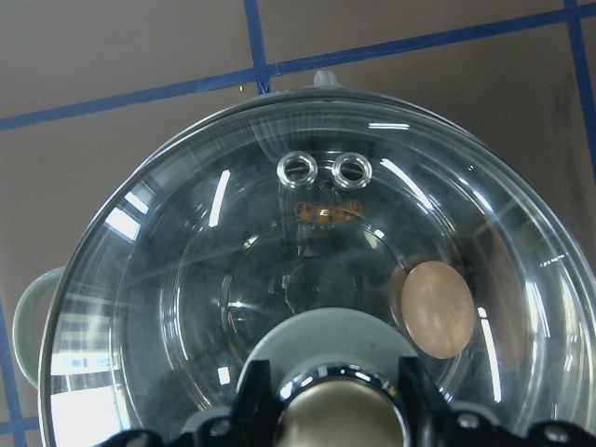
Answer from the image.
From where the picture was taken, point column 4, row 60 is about 13.4 in away.
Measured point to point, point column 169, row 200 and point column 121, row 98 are 6.6 in apart.
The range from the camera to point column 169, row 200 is 8.5 in.
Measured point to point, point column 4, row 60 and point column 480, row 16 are 14.8 in apart.
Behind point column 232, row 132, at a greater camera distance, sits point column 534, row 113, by 4.7 in.
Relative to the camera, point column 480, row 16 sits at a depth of 12.9 in.
